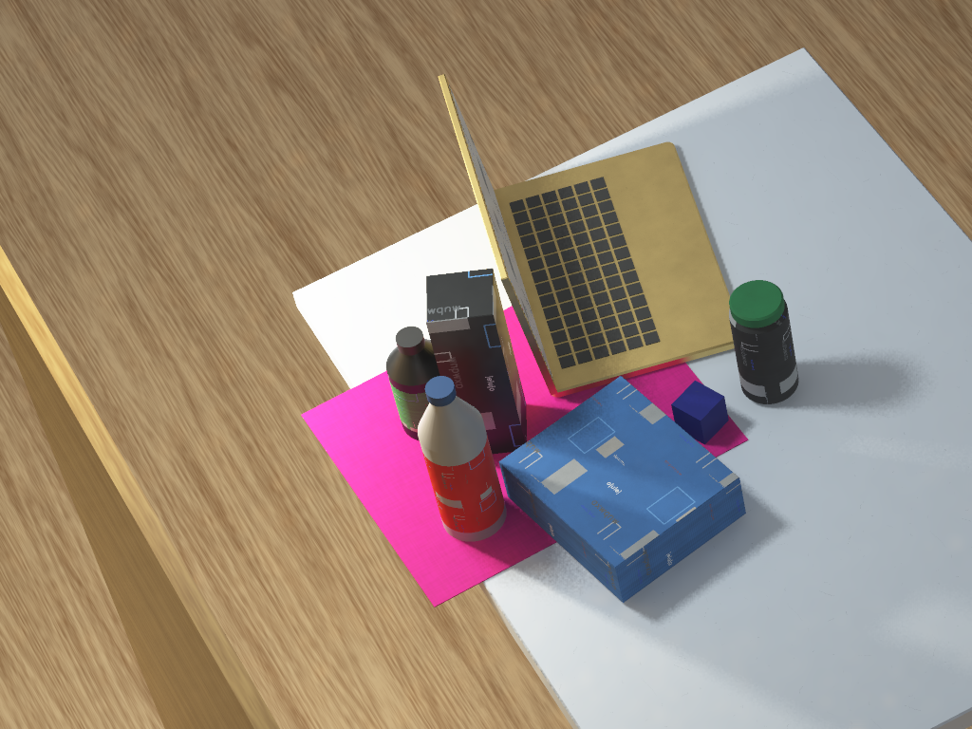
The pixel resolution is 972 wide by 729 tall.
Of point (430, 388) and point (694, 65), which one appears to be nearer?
point (430, 388)

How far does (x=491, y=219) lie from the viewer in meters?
3.813

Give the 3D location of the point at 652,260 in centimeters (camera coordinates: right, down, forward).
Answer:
(18.4, -11.5, 398.9)

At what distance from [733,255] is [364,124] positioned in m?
1.544

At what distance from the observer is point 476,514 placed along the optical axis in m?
3.754

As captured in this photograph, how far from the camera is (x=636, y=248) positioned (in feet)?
13.142

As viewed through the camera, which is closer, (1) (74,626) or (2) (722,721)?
(2) (722,721)

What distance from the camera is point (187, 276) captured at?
530.1 centimetres

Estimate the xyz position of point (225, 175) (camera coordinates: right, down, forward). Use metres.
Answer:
(-0.392, -0.285, 5.426)

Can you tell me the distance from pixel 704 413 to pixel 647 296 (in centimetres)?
21.0

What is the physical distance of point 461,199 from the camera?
17.421 feet

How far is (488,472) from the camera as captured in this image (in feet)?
12.230

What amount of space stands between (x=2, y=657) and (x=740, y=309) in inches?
60.43

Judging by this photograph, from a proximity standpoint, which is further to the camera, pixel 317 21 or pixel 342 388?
pixel 317 21

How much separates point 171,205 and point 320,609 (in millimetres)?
829

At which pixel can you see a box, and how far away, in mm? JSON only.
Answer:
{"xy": [623, 488], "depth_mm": 3722}

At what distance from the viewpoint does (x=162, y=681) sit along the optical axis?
4108 mm

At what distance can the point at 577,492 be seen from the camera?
3729mm
